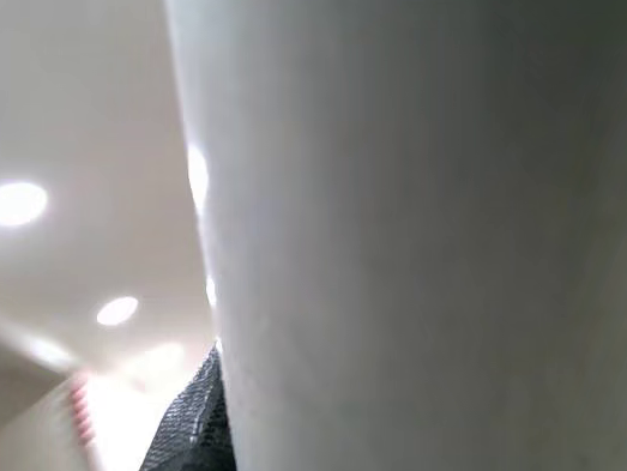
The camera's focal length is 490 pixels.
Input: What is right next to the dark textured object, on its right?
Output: The large grey surface.
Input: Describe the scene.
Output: A large, smooth grey surface fills most of the view, very close to the camera. To its left is a pale ceiling with bright round lights. A dark textured object pokes into view at the bottom, near a bright, blurry area.
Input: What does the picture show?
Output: It shows a blurry close-up of a smooth grey surface, with a lit ceiling visible on the left.
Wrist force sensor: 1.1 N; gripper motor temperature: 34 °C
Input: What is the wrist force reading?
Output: 1.1 N
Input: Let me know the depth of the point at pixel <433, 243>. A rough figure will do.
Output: 64mm
